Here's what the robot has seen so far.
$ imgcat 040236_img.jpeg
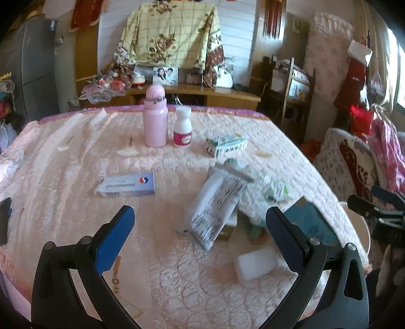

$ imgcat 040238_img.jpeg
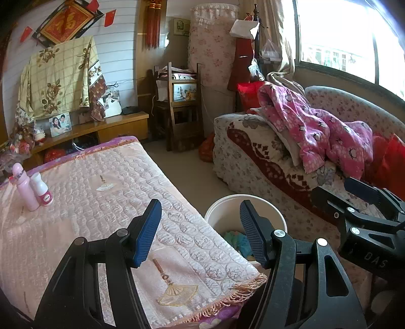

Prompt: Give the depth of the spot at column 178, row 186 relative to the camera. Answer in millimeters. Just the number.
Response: 1164

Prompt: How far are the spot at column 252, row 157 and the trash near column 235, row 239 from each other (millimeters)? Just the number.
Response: 425

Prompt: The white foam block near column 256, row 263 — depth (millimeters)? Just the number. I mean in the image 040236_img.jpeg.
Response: 169

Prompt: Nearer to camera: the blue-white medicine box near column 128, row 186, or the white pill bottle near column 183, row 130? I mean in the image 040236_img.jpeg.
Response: blue-white medicine box

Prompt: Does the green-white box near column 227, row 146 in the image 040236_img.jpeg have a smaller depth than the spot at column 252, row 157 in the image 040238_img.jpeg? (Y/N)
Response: Y

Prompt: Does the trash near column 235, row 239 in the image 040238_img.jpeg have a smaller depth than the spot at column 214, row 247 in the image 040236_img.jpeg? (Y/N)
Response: N

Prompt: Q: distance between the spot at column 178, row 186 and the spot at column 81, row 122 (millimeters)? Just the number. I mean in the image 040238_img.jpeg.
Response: 1279

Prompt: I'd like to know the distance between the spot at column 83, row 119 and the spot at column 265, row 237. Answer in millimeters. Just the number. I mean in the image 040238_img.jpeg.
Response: 1833

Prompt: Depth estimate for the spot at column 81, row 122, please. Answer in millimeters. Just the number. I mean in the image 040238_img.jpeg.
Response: 1268

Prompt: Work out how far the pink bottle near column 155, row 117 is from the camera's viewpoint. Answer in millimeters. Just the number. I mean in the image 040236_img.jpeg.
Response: 361

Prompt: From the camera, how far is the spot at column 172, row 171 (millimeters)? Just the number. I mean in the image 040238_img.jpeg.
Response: 1323

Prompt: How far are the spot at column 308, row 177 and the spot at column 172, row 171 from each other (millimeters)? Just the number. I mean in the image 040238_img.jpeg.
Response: 1038

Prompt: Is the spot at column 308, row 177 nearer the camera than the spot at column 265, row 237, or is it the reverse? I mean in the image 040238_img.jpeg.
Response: spot at column 265, row 237

